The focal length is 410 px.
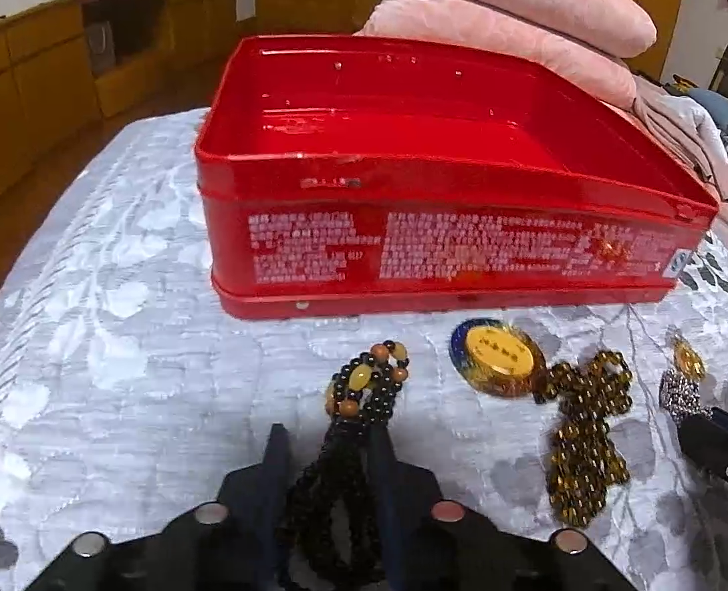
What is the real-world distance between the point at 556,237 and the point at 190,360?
14.5cm

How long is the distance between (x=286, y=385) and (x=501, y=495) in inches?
3.20

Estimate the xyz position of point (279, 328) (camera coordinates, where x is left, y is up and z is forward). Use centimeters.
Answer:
(3.2, -1.3, 15.3)

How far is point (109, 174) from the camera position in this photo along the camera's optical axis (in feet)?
0.739

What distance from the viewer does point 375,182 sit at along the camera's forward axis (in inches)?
4.69

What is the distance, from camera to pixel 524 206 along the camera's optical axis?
0.434ft

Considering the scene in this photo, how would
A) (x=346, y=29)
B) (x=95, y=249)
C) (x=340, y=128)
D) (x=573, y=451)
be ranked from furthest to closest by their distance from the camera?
1. (x=346, y=29)
2. (x=340, y=128)
3. (x=95, y=249)
4. (x=573, y=451)

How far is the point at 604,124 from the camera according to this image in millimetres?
236

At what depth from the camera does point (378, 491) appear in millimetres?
86

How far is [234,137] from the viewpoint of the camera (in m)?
0.185

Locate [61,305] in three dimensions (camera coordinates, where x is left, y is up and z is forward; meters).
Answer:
(0.133, -0.002, 0.146)

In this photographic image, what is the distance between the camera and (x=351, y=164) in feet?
0.371

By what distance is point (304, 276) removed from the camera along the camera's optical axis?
0.464 ft

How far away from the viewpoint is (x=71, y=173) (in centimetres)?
110.1

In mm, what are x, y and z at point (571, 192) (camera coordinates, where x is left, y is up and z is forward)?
(-75, 38, 131)

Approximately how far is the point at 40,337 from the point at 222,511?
12.8cm

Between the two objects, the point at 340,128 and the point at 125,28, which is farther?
the point at 125,28

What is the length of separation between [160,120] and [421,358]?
293 millimetres

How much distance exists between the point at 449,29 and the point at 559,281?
78.5cm

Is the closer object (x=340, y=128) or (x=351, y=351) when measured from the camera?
(x=351, y=351)

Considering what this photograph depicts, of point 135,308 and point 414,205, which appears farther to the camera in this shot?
point 135,308

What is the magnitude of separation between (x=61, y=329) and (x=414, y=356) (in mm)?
146

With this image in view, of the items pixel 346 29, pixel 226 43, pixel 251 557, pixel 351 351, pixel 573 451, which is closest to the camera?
pixel 251 557
